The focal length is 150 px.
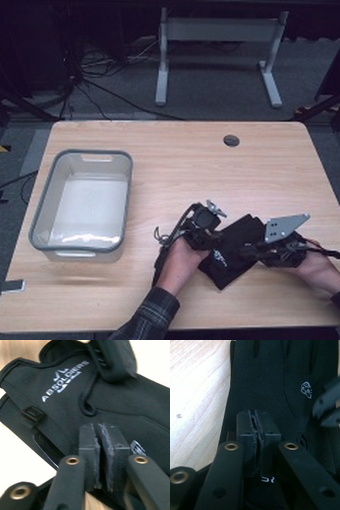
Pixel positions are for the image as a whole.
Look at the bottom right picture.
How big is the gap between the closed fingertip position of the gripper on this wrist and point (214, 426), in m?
0.034

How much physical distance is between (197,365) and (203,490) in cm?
12.1

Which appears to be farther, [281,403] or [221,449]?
[281,403]

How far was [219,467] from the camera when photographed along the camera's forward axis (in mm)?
61

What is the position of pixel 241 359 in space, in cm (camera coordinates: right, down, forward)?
(-1.1, -5.3, 12.3)

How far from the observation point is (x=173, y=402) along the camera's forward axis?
0.392 feet

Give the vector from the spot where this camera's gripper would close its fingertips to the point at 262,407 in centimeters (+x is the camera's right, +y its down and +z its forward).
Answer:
(0.6, -1.5, 0.3)

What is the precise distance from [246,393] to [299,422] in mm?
46

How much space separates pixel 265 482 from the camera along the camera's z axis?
94mm

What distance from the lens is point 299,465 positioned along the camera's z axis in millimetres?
63

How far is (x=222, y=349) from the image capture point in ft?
0.491

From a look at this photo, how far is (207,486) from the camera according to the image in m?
0.051

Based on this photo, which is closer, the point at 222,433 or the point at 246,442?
the point at 246,442

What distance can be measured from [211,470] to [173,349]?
0.426 feet

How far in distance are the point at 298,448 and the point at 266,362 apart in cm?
8.3

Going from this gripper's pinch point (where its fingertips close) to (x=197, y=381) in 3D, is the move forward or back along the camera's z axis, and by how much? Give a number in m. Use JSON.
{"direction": "forward", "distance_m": 0.019}

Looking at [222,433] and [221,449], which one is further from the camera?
[222,433]

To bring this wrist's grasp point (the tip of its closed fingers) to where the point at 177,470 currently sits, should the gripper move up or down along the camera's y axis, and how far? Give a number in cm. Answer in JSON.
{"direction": "down", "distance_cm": 1.7}

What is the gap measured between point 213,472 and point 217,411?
0.253ft

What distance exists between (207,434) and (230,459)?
0.060 metres

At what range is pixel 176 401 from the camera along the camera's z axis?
120 mm

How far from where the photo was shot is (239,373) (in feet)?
0.390

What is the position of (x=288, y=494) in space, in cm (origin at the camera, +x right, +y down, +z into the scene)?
(1.5, 3.0, 6.9)

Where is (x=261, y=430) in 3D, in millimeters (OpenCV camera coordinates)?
(4, 3, 86)

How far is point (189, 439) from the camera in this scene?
0.374 feet
